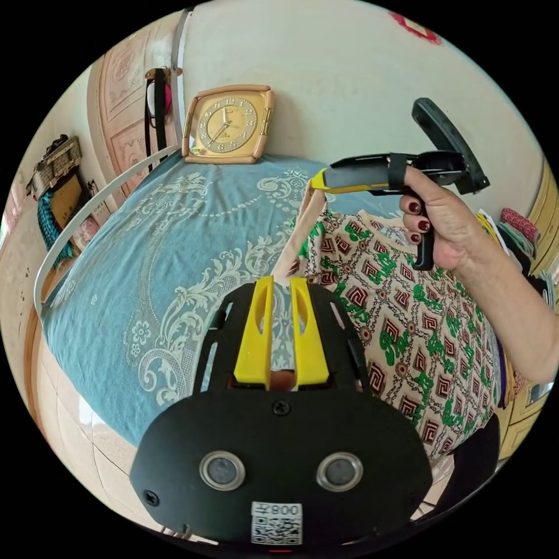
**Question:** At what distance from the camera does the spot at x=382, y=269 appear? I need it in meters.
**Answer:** Approx. 0.305m

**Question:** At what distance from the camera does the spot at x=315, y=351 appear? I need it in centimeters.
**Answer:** Approx. 7.2cm

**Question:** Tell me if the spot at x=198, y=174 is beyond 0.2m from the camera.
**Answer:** Yep

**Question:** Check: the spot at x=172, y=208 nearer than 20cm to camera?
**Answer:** Nope

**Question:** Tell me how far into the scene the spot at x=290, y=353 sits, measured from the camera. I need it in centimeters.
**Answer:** Approx. 21.0cm

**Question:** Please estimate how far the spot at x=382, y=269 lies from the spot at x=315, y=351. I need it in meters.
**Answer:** Approx. 0.312m

